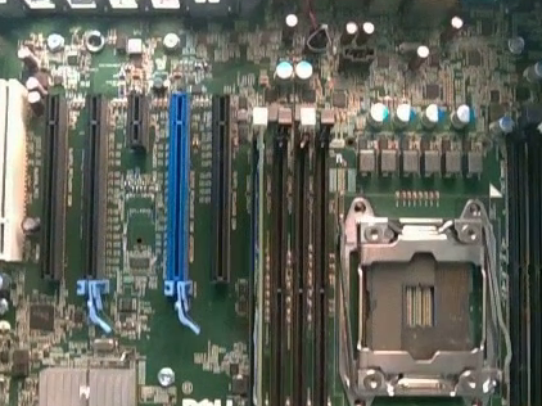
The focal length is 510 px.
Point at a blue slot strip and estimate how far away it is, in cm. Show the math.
Location: (177, 283)
Edge pixels: (172, 95), (182, 324)
Span in the image = √((182 − 172)² + (324 − 95)²) = 229 px
Physical span ≈ 10.9 cm
Depth = focal length × physical span / span in the image = 510 × 10.9 / 229 = 24.3 cm
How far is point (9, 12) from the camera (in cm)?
25.2
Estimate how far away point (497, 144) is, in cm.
24.9
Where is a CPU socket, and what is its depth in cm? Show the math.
Location: (418, 324)
Edge pixels: (419, 219), (419, 396)
Span in the image = 396 − 219 = 177 px
Physical span ≈ 8.5 cm
Depth = focal length × physical span / span in the image = 510 × 8.5 / 177 = 24.5 cm
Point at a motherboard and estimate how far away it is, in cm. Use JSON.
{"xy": [283, 224], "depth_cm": 24.8}
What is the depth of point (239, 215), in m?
0.250
